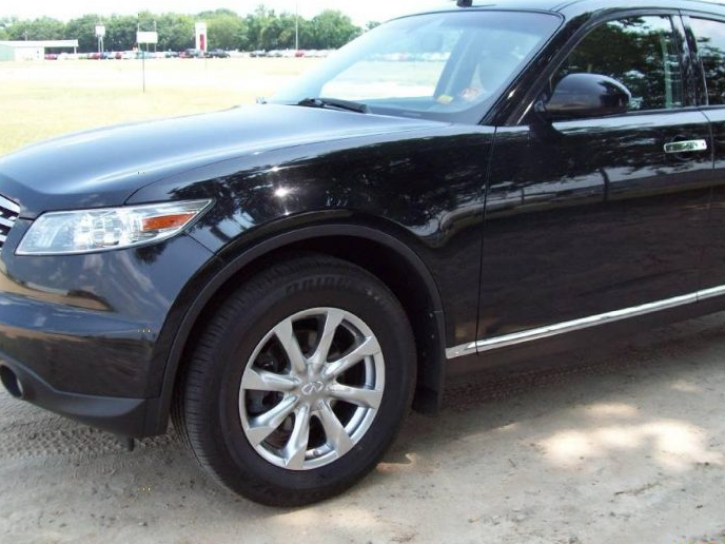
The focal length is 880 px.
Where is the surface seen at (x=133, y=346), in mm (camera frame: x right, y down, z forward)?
(-710, 230, 2713)

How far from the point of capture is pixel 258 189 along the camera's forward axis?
113 inches

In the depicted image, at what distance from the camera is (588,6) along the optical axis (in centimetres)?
381

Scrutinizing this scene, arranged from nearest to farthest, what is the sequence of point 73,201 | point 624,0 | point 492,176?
point 73,201, point 492,176, point 624,0

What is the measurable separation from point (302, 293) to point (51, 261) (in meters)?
0.81

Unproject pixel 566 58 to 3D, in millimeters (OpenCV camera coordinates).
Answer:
(842, -882, 3656)

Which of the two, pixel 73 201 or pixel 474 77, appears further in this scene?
pixel 474 77

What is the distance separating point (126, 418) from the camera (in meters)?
2.77

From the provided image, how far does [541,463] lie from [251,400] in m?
1.24

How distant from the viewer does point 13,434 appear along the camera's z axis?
369 cm

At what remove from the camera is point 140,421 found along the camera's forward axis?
278 centimetres

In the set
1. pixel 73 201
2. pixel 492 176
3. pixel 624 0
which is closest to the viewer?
pixel 73 201

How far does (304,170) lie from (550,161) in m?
1.05

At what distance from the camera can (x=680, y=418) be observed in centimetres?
396

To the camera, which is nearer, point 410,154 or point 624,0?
point 410,154

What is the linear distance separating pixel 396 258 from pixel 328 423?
634 millimetres

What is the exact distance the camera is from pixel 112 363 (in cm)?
273

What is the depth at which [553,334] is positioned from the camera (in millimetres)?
3605

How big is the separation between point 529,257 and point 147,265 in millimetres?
1495

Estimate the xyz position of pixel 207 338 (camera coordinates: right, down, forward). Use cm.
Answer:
(-50, 22, 282)

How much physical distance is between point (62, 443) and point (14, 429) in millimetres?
280

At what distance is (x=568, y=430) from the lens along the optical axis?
3825mm

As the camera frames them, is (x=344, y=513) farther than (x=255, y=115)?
No
